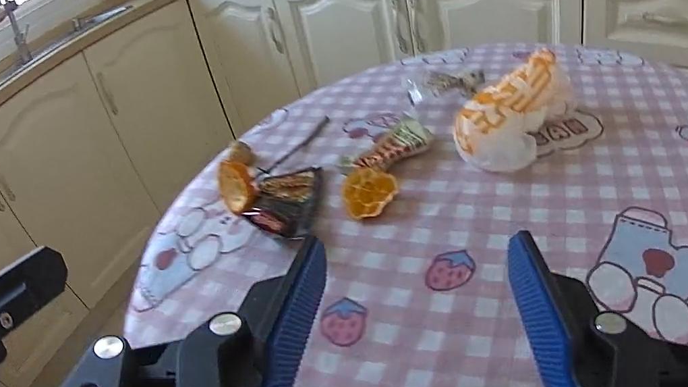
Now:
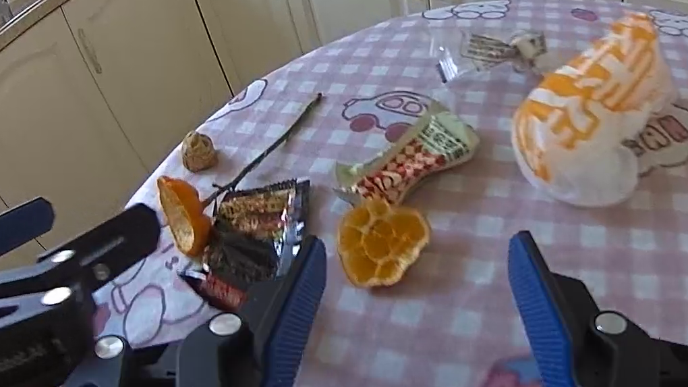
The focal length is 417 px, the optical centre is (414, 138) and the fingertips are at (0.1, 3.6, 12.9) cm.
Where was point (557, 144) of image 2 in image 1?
[476, 131]
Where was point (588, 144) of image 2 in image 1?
[497, 131]
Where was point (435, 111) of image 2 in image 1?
[404, 121]
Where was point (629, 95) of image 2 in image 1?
[532, 102]
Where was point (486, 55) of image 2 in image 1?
[440, 85]
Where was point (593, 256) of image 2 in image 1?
[504, 199]
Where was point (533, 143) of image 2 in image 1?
[462, 132]
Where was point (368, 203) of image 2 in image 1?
[360, 171]
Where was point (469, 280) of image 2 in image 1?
[422, 214]
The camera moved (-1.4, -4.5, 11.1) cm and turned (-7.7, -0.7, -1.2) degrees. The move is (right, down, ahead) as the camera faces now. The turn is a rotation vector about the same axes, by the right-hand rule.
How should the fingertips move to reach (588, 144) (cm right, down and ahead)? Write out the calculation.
Same point in image 1: (497, 131)
Lens distortion: too large to triangulate
Estimated depth ~ 17.1 cm
Right of the camera ~ 7.6 cm
Down from the camera ~ 0.3 cm
Offset = (right, down, depth) - fingertips = (7.6, 0.3, 17.1) - (0.1, 3.6, 12.9) = (7.5, -3.3, 4.2) cm
Would the fingertips close on that exact spot? no
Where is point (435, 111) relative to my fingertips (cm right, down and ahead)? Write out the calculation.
Same point in image 1: (404, 121)
Lens distortion: small
Without the rotation = (404, 121) rotated by (7.7, 0.7, 1.2) degrees = (410, 64)
Disparity in y = 64 - 111 = -47 px
Pixels from centre = 64 - 138 = -74 px
Depth = (focal length * move down - pixels from centre * move ahead) / disparity = (417 * (-4.5) - (-74) * 11.1) / (-47) = (-1876.5 - (-821.4)) / (-47) = -1055.1 / (-47) = 22.4 cm
Right of the camera = (x - centre x) * depth / focal length = (435 - 414) * 22.4 / 417 = 1.1 cm
Down from the camera = (y - centre y) * depth / focal length = (111 - 138) * 22.4 / 417 = -1.5 cm
Offset = (right, down, depth) - fingertips = (1.1, -1.5, 22.4) - (0.1, 3.6, 12.9) = (1.0, -5.1, 9.5) cm
Would the fingertips close on that exact spot? no
